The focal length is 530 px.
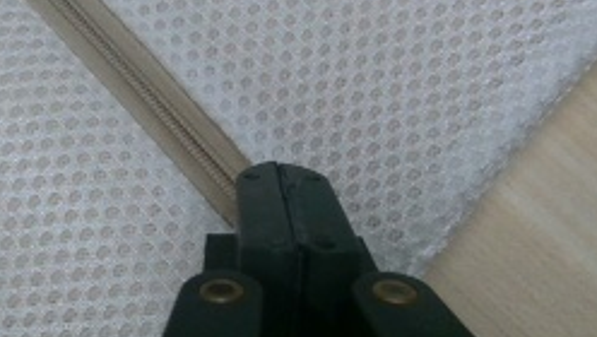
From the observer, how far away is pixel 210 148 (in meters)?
0.115

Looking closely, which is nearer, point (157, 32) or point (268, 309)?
point (268, 309)

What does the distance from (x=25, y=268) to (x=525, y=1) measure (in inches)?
4.91

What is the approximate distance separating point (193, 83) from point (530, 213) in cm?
7.8

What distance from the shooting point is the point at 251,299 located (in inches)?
2.65

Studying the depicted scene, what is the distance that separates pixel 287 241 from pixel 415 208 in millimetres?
42

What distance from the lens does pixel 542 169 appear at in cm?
11.8

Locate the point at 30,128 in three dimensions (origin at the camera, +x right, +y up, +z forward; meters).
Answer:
(-0.061, 0.009, 0.113)

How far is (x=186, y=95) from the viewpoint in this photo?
0.385ft

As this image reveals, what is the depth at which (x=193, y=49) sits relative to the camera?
120 millimetres

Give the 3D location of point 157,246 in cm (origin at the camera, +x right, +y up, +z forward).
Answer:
(-2.8, -1.6, 10.2)

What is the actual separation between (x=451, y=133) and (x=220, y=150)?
0.050 metres

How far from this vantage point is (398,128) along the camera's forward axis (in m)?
0.117

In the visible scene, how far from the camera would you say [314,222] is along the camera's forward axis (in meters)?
0.080

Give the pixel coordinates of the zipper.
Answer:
(85, 22)

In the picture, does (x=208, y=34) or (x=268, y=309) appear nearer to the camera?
(x=268, y=309)

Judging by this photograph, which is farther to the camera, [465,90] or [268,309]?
[465,90]

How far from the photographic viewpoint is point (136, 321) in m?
0.090
